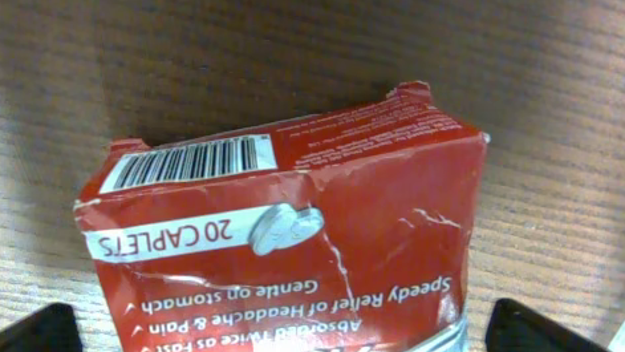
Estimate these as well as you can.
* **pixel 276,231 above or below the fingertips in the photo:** above
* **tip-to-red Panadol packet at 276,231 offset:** right: 0.2 centimeters, up: 3.2 centimeters, back: 1.1 centimeters
